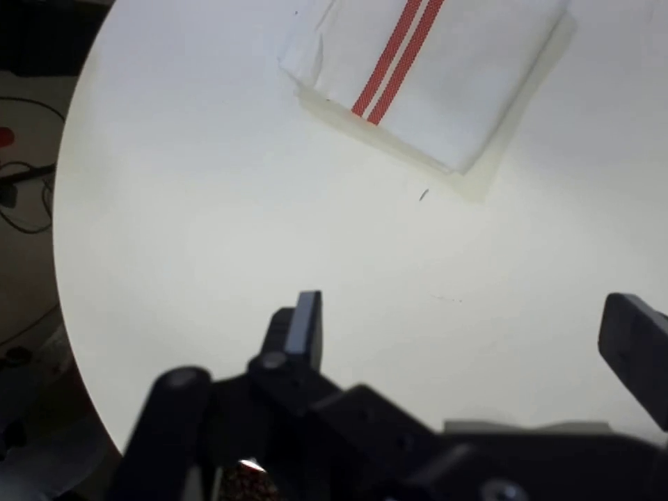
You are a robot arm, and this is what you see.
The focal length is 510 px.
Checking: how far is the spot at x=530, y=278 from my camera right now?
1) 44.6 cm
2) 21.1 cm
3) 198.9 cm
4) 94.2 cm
1)

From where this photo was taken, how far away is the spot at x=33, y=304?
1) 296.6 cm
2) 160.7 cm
2)

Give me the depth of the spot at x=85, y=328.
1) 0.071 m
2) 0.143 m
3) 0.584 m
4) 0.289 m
3)

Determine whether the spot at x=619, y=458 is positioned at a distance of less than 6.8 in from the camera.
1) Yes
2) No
1)

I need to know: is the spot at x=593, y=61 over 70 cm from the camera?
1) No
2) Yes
1)

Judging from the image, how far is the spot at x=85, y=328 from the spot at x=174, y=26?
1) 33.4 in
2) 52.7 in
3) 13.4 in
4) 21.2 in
3)

